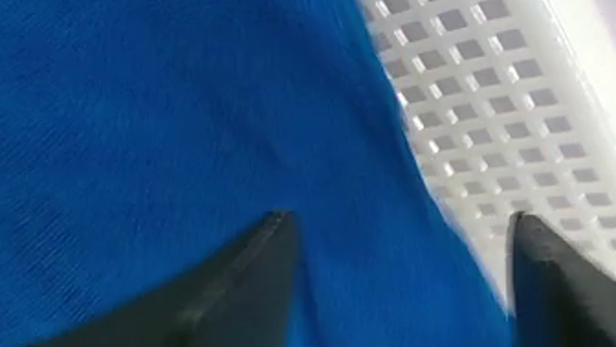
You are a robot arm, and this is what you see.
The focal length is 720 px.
**The royal blue terry towel at (81, 100) is to the right of the end effector, true?
a: No
b: Yes**
a

**How far is it, along the gripper's heading, from the fingertips to the royal blue terry towel at (81, 100)?
a: 9 millimetres
b: 47 millimetres
c: 27 millimetres
d: 15 millimetres**
c

